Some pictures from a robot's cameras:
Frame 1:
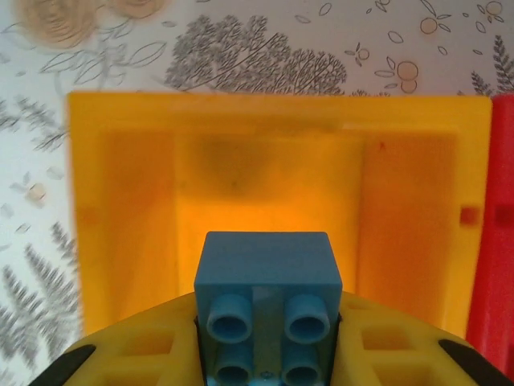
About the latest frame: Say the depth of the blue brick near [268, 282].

6.7 cm

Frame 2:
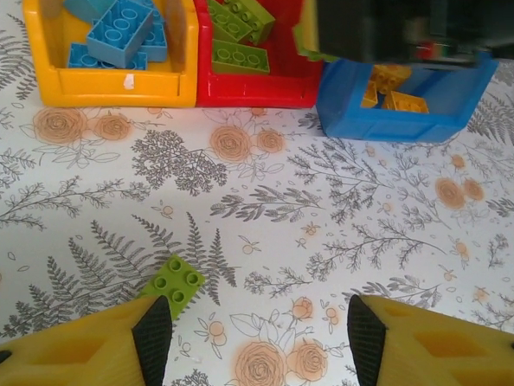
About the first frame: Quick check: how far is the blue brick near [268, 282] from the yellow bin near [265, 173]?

10.1 cm

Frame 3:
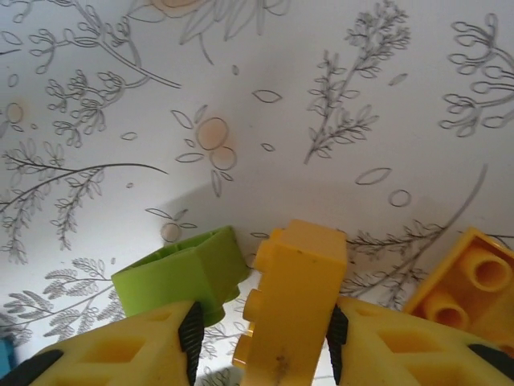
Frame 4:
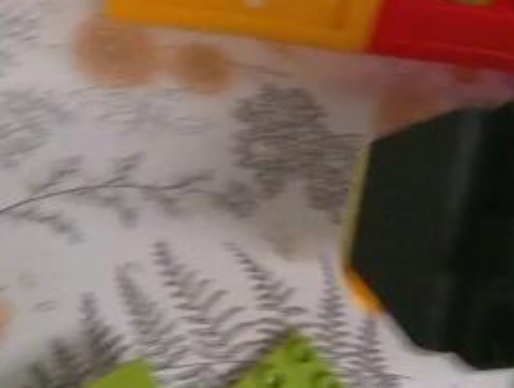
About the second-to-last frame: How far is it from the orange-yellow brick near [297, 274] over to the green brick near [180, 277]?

3.5 cm

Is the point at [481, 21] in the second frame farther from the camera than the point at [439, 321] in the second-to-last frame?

yes

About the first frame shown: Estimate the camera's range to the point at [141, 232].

11.8 cm

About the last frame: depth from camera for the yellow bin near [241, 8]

32.3 cm

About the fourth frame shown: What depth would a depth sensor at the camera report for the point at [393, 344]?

32.6 cm

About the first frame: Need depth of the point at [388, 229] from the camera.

14.0 cm

